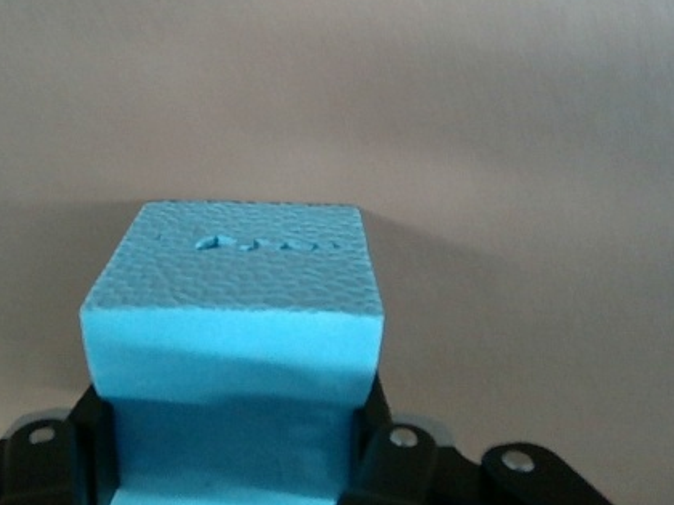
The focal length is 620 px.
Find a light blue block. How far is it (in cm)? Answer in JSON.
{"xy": [231, 318], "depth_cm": 11.9}
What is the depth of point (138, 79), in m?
0.162
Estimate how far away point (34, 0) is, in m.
0.156
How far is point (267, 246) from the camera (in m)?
0.144
